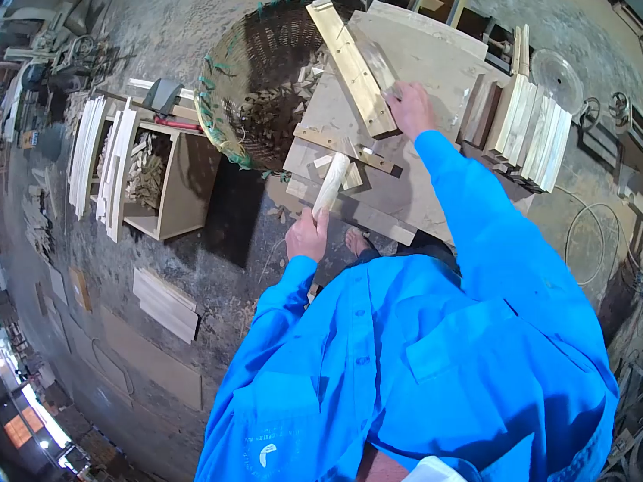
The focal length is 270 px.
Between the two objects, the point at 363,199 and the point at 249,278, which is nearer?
the point at 363,199

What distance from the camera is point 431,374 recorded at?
0.672 feet

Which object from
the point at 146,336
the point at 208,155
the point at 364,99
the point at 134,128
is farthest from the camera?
the point at 146,336

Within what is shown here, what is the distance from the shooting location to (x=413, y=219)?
0.596 metres

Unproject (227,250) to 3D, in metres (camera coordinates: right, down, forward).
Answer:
(-0.608, 0.060, 1.638)

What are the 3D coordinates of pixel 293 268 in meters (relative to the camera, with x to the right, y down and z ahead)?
(-0.059, 0.059, 0.562)

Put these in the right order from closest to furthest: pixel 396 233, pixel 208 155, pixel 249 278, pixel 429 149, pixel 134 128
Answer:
1. pixel 429 149
2. pixel 396 233
3. pixel 134 128
4. pixel 208 155
5. pixel 249 278

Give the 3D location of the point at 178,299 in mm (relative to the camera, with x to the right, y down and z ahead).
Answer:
(-1128, 457, 1841)

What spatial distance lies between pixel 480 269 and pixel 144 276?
237.0cm

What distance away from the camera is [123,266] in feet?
6.358

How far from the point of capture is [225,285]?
5.592 feet

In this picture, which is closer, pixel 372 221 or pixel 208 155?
pixel 372 221

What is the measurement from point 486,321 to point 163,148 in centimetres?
173.9

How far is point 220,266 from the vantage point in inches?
66.08

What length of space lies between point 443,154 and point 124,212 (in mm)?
1688

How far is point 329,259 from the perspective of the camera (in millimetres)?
1520

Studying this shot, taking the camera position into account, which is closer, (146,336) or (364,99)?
(364,99)

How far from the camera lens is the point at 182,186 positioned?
1.375m

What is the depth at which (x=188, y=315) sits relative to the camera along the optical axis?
1851 millimetres

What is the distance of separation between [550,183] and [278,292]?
659 mm

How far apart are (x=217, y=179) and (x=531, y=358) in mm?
1613

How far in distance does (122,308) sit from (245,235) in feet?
5.648

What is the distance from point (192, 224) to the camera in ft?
5.045
